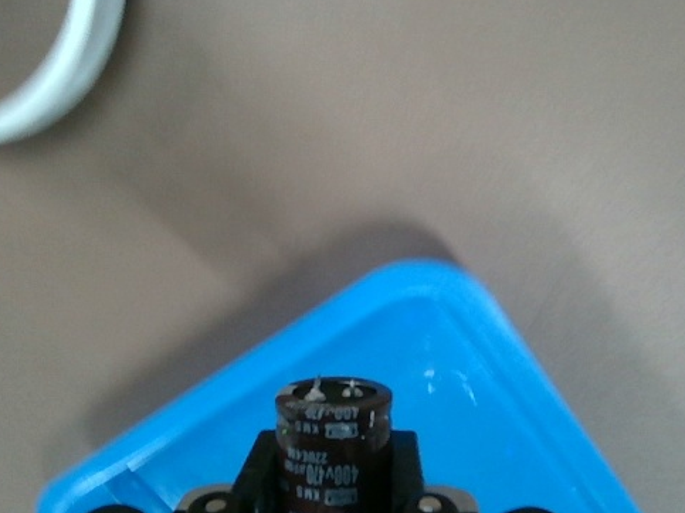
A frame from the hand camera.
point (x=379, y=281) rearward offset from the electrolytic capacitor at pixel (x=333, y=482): 3.5 inches
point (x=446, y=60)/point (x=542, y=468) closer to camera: Point (x=446, y=60)
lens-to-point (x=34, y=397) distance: 11.5 inches
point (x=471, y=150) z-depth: 9.1 inches
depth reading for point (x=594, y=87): 8.6 inches
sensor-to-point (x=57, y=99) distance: 8.6 inches
